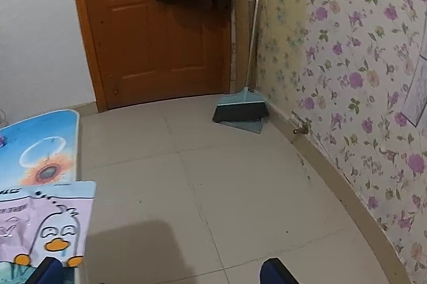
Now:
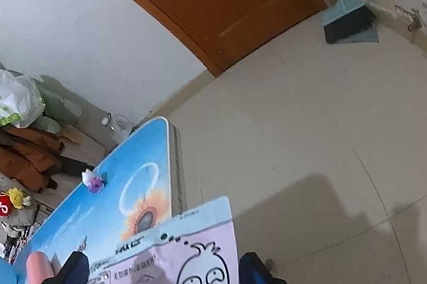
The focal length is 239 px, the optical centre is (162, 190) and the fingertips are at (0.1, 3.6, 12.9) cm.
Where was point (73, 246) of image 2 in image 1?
out of view
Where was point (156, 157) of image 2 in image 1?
[64, 134]
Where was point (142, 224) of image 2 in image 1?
[44, 174]
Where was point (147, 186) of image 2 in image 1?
[52, 151]
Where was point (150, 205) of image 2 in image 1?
[54, 163]
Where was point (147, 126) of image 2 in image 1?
[56, 113]
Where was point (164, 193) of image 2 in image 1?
[70, 157]
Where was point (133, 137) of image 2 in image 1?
[39, 117]
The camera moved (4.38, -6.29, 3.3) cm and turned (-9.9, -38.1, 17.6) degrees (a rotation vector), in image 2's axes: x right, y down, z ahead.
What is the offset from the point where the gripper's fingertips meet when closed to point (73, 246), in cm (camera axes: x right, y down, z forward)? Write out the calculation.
Same point in image 1: out of view, so can't triangulate
Depth by eye ≈ 24.5 cm
Right of the camera ≈ -9.8 cm
Down from the camera ≈ 6.2 cm
From the fingertips = (right, down, depth) − fingertips = (-9.8, 6.2, 24.5) − (0.1, 3.6, 12.9) = (-9.9, 2.6, 11.6) cm
Between the fingers? no
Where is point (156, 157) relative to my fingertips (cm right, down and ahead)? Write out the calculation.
Same point in image 1: (64, 134)
Lens distortion: large, but it has little effect on this depth
Without the rotation = (64, 134) rotated by (9.9, 38.1, -17.6) degrees = (208, 100)
Disparity in y = 100 − 157 = -57 px
Pixels from centre = 100 − 190 = -90 px
Depth = (focal length × move down − pixels from centre × move ahead) / disparity = (239 × (-6.29) − (-90) × 3.3) / (-57) = (-1503.31 − (-297)) / (-57) = -1206.31 / (-57) = 21.2 cm
Right of the camera = (x − centre x) × depth / focal length = (156 − 162) × 21.2 / 239 = -0.5 cm
Down from the camera = (y − centre y) × depth / focal length = (157 − 190) × 21.2 / 239 = -2.9 cm
From the fingertips = (right, down, depth) − fingertips = (-0.5, -2.9, 21.2) − (0.1, 3.6, 12.9) = (-0.6, -6.5, 8.3) cm
Between the fingers? no
